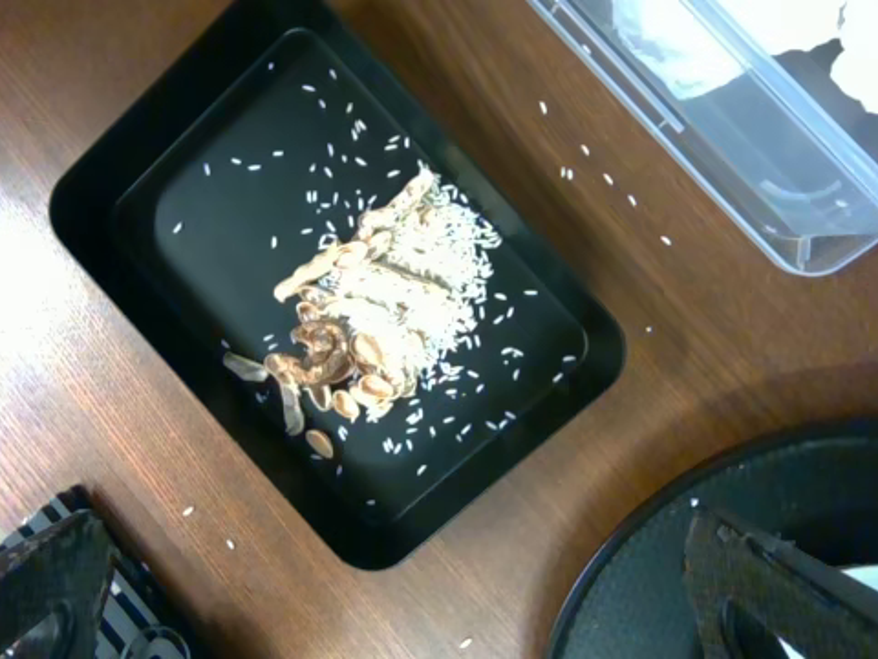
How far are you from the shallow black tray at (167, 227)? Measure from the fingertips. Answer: roughly 302 mm
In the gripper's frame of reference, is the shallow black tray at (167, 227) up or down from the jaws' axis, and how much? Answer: down: 27 mm
